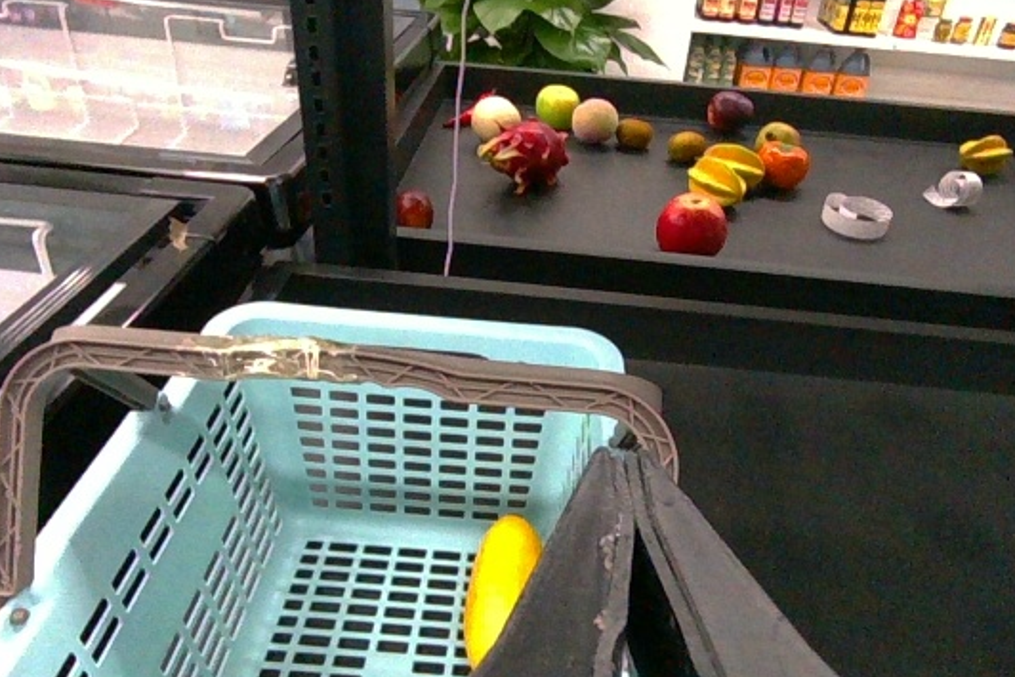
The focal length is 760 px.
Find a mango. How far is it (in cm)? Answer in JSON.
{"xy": [500, 582], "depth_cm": 52.1}
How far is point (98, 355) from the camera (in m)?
0.315
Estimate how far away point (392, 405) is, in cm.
57.2
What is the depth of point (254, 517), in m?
0.555
